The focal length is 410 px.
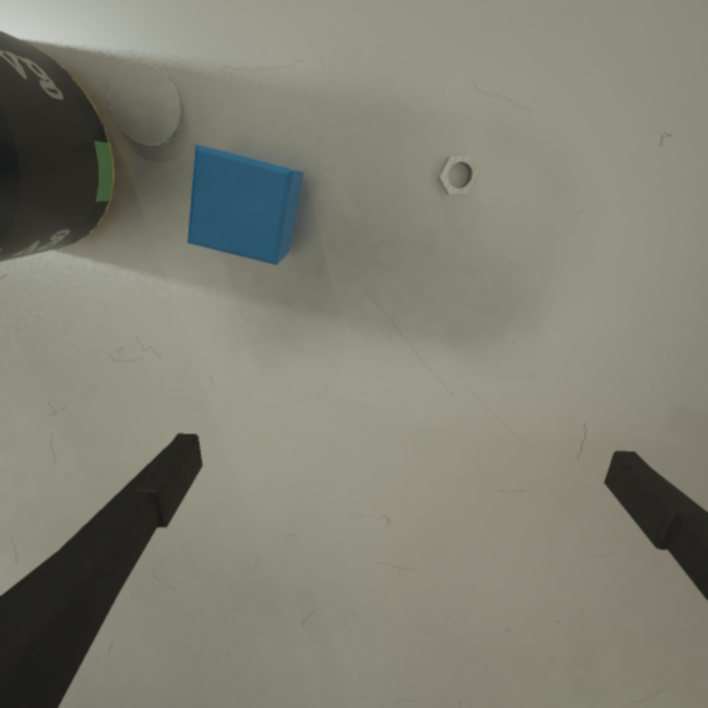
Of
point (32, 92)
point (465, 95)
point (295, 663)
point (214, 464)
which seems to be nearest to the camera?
point (32, 92)

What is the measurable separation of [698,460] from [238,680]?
0.776ft

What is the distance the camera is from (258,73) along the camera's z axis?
0.107 metres

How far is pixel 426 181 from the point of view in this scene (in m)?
0.117

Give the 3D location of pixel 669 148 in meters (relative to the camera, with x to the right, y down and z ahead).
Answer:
(0.088, -0.057, 0.113)

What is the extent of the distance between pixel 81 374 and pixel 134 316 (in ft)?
0.103

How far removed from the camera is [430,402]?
0.477 feet

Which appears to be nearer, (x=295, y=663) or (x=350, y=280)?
(x=350, y=280)

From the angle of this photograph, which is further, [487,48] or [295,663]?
[295,663]

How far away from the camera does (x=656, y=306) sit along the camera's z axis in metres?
0.131

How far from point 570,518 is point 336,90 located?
0.176m

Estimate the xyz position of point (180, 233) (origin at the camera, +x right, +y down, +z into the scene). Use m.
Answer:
(-0.053, -0.036, 0.123)

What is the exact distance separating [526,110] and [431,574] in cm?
17.7

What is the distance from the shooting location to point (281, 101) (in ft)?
0.359

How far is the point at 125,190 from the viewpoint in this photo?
0.388 feet

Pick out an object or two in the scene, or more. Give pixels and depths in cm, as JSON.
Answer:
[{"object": "cube", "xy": [243, 205], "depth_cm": 9.8}, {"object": "nut", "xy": [469, 181], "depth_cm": 11.3}]

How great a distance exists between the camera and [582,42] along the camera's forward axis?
0.104 m

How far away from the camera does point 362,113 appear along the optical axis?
0.110m
